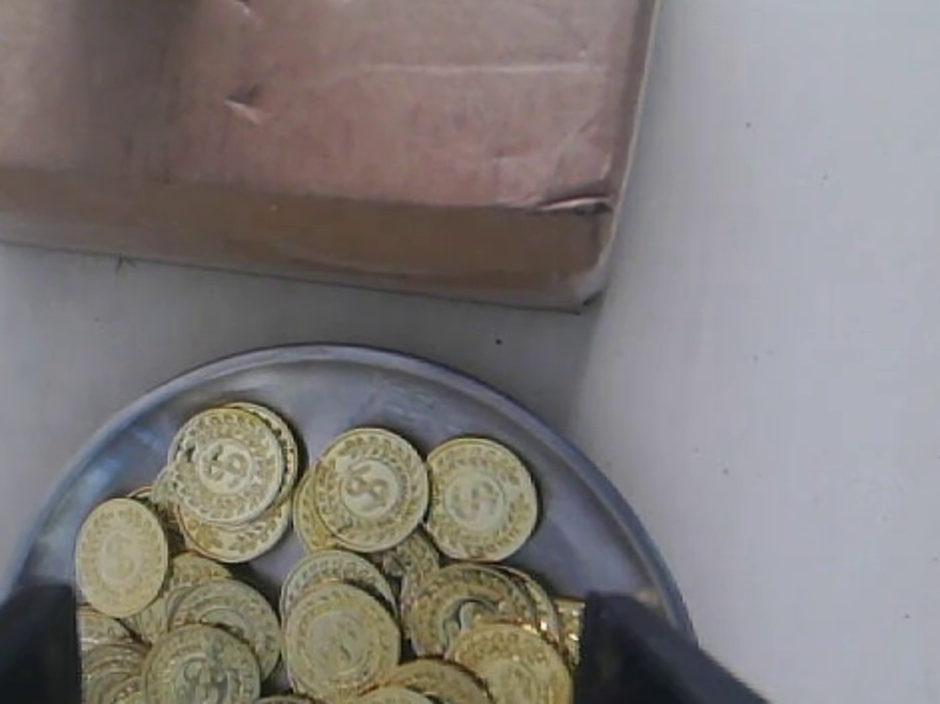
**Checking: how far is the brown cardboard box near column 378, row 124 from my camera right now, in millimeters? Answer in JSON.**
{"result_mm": 176}

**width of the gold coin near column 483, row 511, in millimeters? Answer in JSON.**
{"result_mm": 29}

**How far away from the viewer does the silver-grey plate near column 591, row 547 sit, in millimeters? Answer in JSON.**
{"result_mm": 252}

